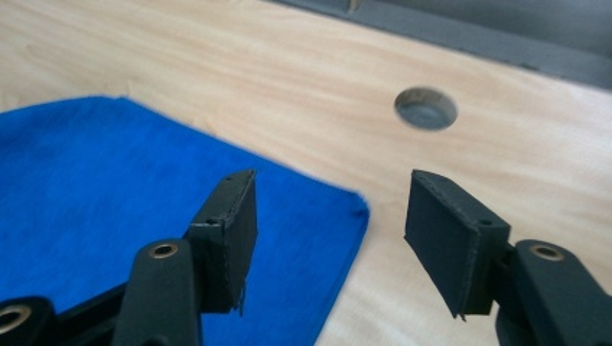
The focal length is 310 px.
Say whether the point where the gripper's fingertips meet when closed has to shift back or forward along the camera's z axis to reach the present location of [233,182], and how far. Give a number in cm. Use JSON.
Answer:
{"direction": "back", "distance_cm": 2.0}

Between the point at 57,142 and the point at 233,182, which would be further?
the point at 57,142

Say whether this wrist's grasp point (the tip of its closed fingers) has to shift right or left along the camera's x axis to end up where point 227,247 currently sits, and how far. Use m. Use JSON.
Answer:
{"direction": "left", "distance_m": 0.026}

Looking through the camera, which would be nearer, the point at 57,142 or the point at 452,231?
the point at 452,231

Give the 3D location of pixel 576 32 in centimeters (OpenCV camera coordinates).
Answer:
(107.0, -55.4, 123.1)

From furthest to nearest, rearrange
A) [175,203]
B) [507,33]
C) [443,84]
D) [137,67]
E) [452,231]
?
[507,33] > [137,67] > [443,84] > [175,203] > [452,231]

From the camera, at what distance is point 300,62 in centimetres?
29.2

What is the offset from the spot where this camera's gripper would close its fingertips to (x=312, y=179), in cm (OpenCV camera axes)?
(-0.4, -0.2, 10.4)

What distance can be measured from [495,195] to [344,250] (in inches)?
4.32

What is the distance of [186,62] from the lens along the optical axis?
0.980 ft

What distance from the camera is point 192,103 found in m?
0.267

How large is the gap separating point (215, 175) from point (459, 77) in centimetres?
22.2

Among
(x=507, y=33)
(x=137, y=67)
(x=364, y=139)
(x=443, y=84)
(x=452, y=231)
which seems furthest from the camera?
(x=507, y=33)

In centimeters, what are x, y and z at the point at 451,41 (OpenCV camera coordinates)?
(57.4, -52.0, 122.9)

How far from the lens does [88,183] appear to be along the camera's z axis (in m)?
0.222

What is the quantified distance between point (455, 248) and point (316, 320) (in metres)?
0.114

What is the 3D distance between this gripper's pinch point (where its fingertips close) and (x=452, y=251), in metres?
0.047

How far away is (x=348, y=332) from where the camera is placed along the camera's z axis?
0.541 feet

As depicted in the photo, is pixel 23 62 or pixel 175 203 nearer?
pixel 175 203

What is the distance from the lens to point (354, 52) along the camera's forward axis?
0.976ft

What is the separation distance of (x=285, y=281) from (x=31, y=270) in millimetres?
155

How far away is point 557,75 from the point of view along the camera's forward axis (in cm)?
110.0

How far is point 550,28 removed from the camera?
125.0 cm

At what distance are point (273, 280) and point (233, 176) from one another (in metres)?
0.104

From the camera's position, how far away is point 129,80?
0.946ft

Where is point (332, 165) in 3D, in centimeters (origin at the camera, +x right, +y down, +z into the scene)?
(2.0, -0.5, 22.5)

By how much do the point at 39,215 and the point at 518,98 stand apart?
36.9 centimetres
